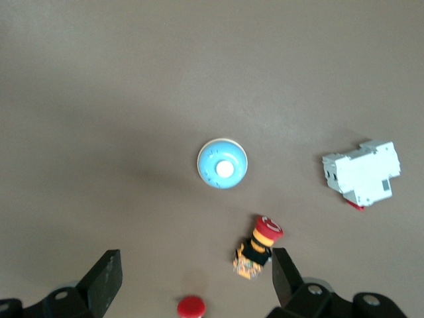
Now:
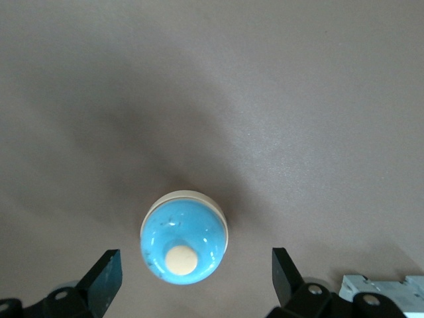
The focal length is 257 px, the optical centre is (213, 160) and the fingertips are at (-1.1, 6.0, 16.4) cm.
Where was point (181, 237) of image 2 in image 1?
[221, 158]
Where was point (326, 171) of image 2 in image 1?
[288, 100]
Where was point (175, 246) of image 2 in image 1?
[219, 162]
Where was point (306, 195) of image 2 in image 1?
[281, 116]
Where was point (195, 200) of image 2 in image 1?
[221, 140]
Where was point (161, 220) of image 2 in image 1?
[208, 154]
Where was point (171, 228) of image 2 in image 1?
[215, 156]
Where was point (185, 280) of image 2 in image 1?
[226, 183]
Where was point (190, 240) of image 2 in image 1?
[226, 158]
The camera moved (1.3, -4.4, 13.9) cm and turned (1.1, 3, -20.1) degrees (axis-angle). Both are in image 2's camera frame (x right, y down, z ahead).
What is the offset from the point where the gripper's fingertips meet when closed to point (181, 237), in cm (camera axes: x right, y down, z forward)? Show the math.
Same point in image 1: (221, 158)
Lens distortion: small
With the camera's turn undone = (221, 158) rotated by (-1.1, -3, 20.1) degrees = (207, 163)
Shift in y = 163 - 237 = -74 px
Pixels from centre = 163 - 160 = 3 px
Depth = (focal length * move down - pixels from centre * move ahead) / shift = (257 * (-4.4) - 3 * 13.9) / (-74) = (-1130.8 - 41.7) / (-74) = -1172.5 / (-74) = 15.8 cm
Right of the camera = (x - centre x) * depth / focal length = (181 - 213) * 15.8 / 257 = -2.0 cm
Down from the camera = (y - centre y) * depth / focal length = (237 - 160) * 15.8 / 257 = 4.7 cm
From the fingertips = (right, down, depth) - fingertips = (-2.0, 4.7, 15.8) - (-1.1, 6.0, 16.4) = (-0.9, -1.3, -0.6) cm
Would the fingertips close on that exact spot? maybe
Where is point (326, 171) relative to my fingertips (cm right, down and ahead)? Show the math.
Same point in image 1: (288, 100)
Lens distortion: small
With the camera's turn undone = (288, 100) rotated by (-1.1, -3, 20.1) degrees = (288, 132)
Shift in y = 132 - 171 = -39 px
Pixels from centre = 132 - 160 = -28 px
Depth = (focal length * move down - pixels from centre * move ahead) / shift = (257 * (-4.4) - (-28) * 13.9) / (-39) = (-1130.8 - (-389.2)) / (-39) = -741.6 / (-39) = 19.0 cm
Right of the camera = (x - centre x) * depth / focal length = (326 - 213) * 19.0 / 257 = 8.4 cm
Down from the camera = (y - centre y) * depth / focal length = (171 - 160) * 19.0 / 257 = 0.8 cm
From the fingertips = (right, down, depth) - fingertips = (8.4, 0.8, 19.0) - (-1.1, 6.0, 16.4) = (9.5, -5.2, 2.6) cm
Would the fingertips close on that exact spot? no
